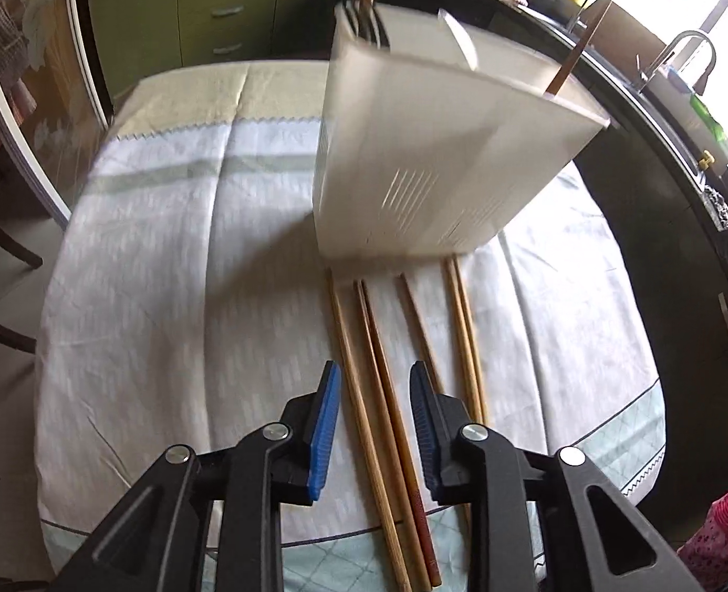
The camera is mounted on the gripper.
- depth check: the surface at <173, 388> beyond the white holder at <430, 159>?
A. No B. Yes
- B.
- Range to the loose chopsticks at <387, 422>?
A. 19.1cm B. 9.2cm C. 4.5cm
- A.
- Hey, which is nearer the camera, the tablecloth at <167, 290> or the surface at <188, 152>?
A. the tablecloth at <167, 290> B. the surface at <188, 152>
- A.
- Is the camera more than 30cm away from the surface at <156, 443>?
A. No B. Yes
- A.
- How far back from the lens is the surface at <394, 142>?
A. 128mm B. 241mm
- A.
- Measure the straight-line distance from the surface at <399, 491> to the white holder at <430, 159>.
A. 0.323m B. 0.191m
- B.
